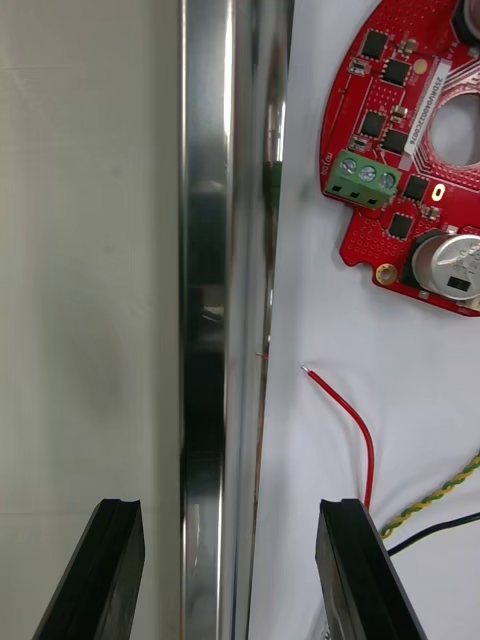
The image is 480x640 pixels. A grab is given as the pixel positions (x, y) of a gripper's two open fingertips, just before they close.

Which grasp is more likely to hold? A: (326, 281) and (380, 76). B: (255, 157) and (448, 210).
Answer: A

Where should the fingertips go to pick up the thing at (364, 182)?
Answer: [[333, 242], [381, 122]]

